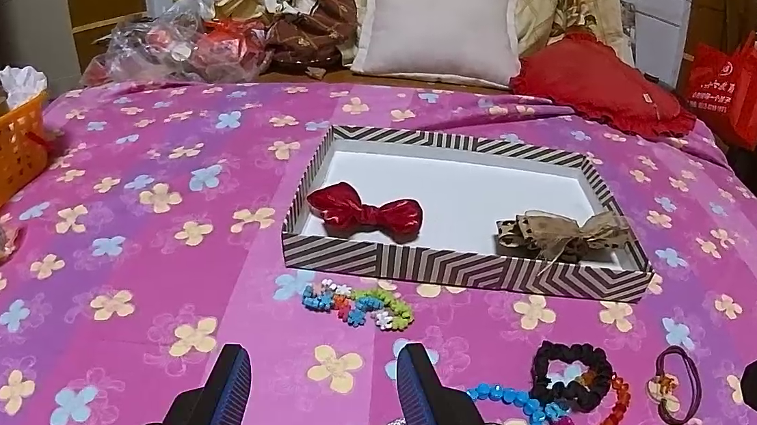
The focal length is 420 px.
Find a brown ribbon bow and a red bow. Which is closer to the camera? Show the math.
Brown ribbon bow: pixel (563, 233), depth ≈ 31.1 cm
Red bow: pixel (365, 212), depth ≈ 38.1 cm
Compare the depths: 31.1 < 38.1
Closer to the camera: brown ribbon bow
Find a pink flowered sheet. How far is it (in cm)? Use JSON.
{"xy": [119, 281], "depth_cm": 34.9}
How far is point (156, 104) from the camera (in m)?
0.730
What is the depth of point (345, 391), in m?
0.263
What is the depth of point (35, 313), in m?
0.314
